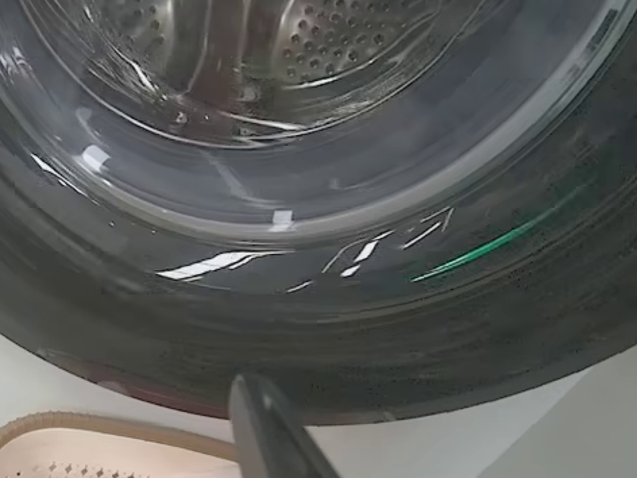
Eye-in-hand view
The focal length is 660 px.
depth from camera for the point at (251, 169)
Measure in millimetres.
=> About 391 mm
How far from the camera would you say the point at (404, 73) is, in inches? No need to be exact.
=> About 15 in
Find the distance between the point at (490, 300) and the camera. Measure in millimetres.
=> About 373 mm
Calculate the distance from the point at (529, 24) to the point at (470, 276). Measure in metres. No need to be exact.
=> About 0.12 m
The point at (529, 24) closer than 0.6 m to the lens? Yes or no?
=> Yes
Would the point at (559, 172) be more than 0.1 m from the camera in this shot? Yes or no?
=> Yes
